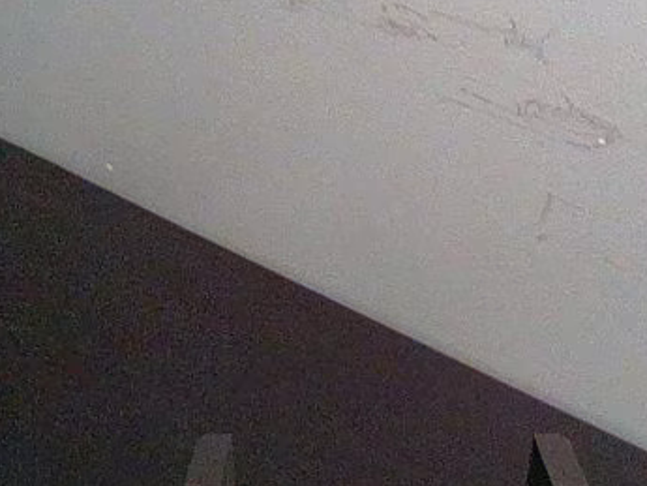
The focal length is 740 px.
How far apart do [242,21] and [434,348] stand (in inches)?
8.85

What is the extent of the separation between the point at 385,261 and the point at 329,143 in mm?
78

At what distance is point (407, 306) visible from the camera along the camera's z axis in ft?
1.477

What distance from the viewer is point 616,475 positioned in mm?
400

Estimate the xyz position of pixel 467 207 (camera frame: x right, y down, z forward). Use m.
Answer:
(0.082, -0.020, 0.415)

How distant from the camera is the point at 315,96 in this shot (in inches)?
16.39

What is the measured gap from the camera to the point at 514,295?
0.427 meters

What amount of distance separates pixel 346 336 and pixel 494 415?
3.67 inches

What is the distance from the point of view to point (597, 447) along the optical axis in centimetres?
41.4

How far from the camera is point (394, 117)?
16.04 inches

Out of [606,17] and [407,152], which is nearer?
[606,17]

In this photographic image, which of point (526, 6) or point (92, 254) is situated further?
point (92, 254)

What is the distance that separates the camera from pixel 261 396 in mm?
361

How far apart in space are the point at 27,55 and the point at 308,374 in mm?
268

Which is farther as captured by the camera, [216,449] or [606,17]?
[606,17]

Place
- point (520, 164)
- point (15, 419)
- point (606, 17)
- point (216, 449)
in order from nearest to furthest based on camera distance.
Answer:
point (216, 449) → point (15, 419) → point (606, 17) → point (520, 164)

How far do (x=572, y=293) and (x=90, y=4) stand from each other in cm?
32.8

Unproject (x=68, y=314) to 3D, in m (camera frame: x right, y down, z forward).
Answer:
(-0.124, 0.034, 0.364)

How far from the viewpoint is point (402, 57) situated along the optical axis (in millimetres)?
394

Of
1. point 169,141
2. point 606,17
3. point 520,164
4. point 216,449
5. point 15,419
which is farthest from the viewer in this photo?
point 169,141

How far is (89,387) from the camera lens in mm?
329

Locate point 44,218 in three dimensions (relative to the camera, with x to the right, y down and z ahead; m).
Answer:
(-0.158, -0.014, 0.422)

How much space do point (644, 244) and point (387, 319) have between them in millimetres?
156
